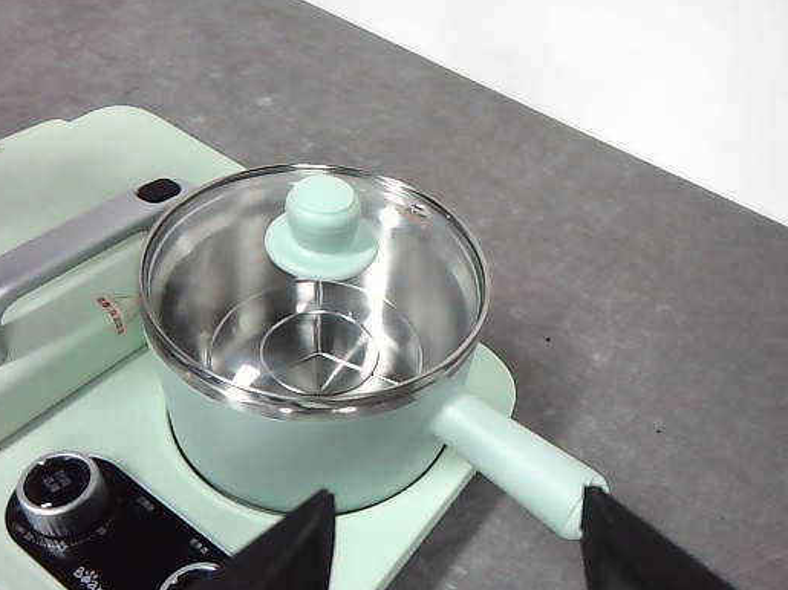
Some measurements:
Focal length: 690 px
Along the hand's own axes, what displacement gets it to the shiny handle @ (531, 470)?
31mm to the right; 85mm down; 153mm forward.
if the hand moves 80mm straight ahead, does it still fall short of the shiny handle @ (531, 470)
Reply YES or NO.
YES.
